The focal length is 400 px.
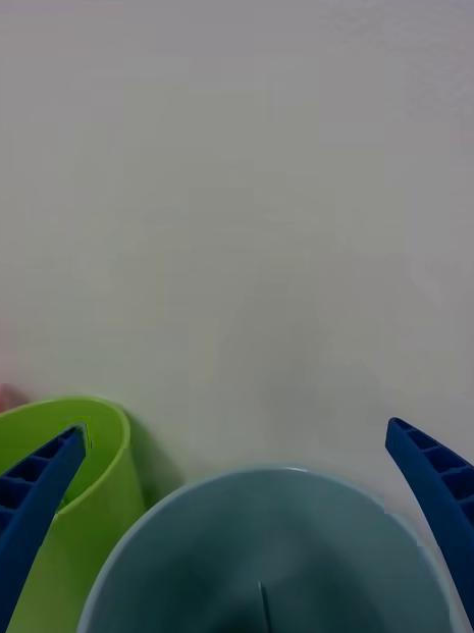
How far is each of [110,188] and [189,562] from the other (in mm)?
253

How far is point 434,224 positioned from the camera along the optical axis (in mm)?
188

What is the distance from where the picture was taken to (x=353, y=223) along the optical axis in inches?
8.15

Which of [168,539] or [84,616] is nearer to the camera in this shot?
[84,616]

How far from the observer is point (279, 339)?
247mm

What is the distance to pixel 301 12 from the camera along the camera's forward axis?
0.19 m

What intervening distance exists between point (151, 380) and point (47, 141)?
7.60 inches

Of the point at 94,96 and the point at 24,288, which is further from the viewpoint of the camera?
the point at 24,288

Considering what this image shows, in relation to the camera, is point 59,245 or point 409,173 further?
point 59,245

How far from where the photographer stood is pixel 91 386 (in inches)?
14.33

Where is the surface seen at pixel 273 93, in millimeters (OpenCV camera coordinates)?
(19, -116, 207)

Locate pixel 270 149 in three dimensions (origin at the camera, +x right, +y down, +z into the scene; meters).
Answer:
(0.018, -0.090, 0.216)

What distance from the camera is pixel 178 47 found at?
222 millimetres

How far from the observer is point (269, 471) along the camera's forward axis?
25.5cm

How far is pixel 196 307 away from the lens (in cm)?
27.1

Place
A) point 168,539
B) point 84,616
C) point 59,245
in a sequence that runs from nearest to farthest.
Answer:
point 84,616 → point 168,539 → point 59,245

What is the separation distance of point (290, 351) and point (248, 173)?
107 mm

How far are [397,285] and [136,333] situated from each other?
7.60 inches

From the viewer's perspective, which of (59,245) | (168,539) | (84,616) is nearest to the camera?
(84,616)

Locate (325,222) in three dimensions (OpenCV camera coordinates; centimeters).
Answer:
(4.7, -5.0, 21.4)

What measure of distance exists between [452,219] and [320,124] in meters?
0.08

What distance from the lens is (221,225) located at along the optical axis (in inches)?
9.57
